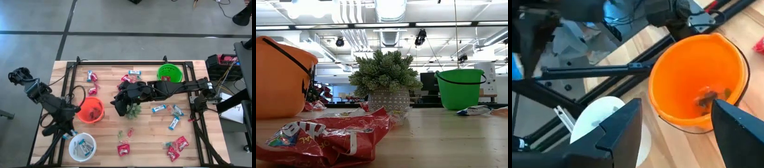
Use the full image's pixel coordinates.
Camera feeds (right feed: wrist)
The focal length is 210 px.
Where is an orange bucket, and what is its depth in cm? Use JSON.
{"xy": [699, 82], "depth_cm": 44.7}
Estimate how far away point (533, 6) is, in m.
0.226
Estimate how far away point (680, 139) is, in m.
0.446
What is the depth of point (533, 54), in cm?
24.6
